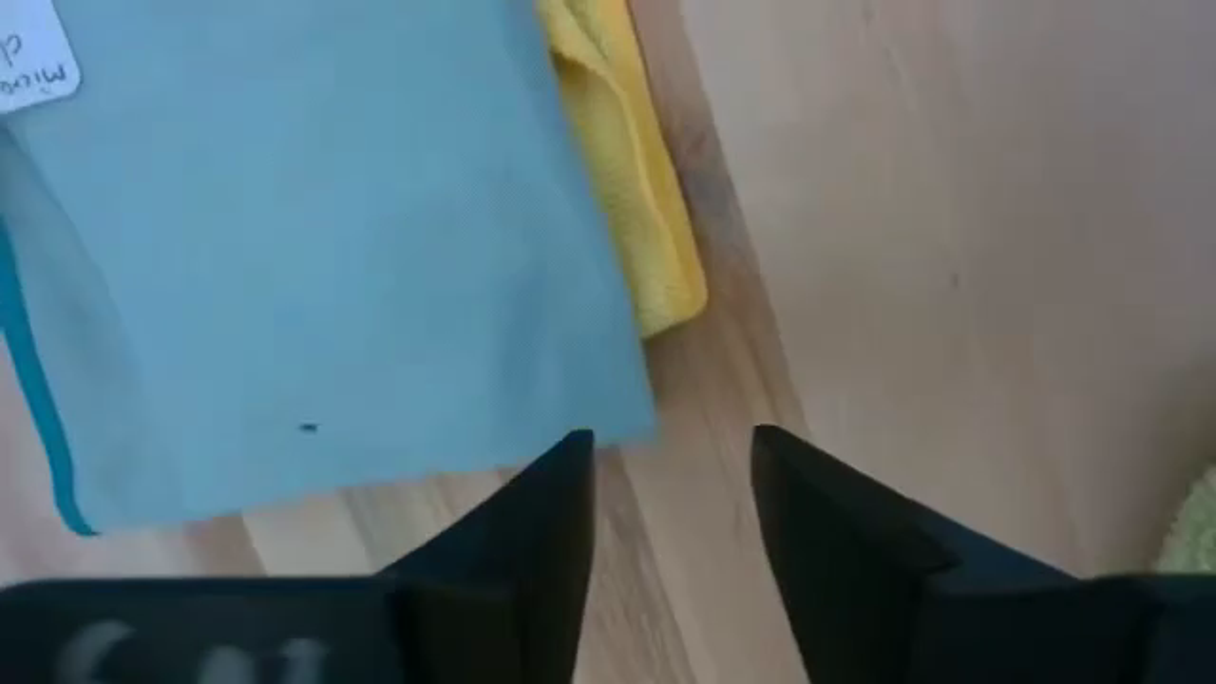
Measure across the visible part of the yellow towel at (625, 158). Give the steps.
Real size ≈ 1.5 cm
Edge pixels: (591, 169), (664, 147)
Size in the image = √((664 − 591)² + (169 − 147)²) = 76 px
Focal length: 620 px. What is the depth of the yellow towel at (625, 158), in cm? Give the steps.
Depth = focal length × real size ÷ size in the image = 620 × 1.5 ÷ 76 = 12.2 cm
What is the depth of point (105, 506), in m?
0.17
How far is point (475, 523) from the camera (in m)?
0.07
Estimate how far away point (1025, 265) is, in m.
0.11
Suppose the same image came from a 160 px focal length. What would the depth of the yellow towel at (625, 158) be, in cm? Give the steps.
Depth = focal length × real size ÷ size in the image = 160 × 1.5 ÷ 76 = 3.2 cm
